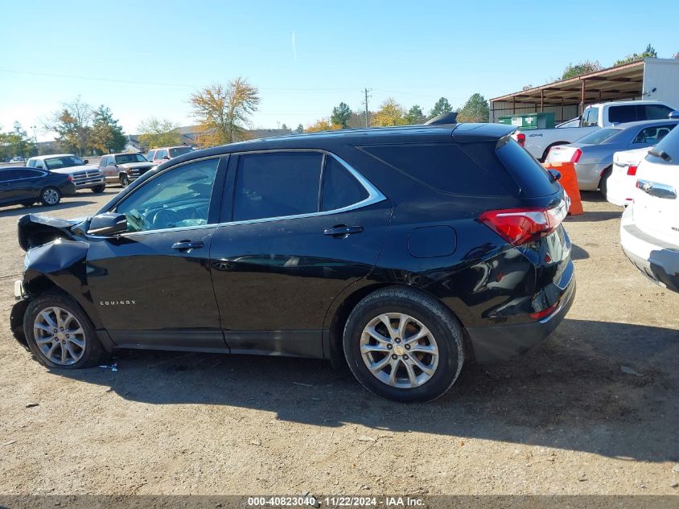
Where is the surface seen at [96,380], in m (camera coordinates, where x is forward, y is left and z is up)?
(4.37, 1.99, -1.03)

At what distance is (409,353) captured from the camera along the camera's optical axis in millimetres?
3463

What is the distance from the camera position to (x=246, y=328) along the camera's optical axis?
3.90m

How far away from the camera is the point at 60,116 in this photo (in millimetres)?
74406

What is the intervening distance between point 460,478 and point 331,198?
6.24 feet

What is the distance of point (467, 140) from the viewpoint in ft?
11.3

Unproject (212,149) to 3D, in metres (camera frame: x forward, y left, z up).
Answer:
(4.15, 0.98, 0.82)

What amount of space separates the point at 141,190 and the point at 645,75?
21953mm

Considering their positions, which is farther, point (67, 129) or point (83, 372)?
point (67, 129)

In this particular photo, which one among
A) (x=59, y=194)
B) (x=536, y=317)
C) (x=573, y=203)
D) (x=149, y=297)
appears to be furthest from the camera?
(x=59, y=194)

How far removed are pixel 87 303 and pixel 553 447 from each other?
11.7 feet

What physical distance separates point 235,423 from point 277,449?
468 mm

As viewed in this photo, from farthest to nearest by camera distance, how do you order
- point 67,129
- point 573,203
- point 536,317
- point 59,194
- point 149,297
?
point 67,129
point 59,194
point 573,203
point 149,297
point 536,317

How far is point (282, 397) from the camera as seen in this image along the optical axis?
12.7ft

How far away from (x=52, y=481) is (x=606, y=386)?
11.6 ft

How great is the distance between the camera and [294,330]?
12.3 feet

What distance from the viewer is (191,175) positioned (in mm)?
4134

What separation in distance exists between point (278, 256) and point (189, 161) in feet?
3.78

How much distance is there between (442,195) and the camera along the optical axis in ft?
11.1

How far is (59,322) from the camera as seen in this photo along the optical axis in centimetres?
449

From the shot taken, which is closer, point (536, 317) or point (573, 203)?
point (536, 317)

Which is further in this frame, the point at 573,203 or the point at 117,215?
the point at 573,203

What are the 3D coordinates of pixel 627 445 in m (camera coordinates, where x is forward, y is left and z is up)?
(2.97, -1.60, -1.06)
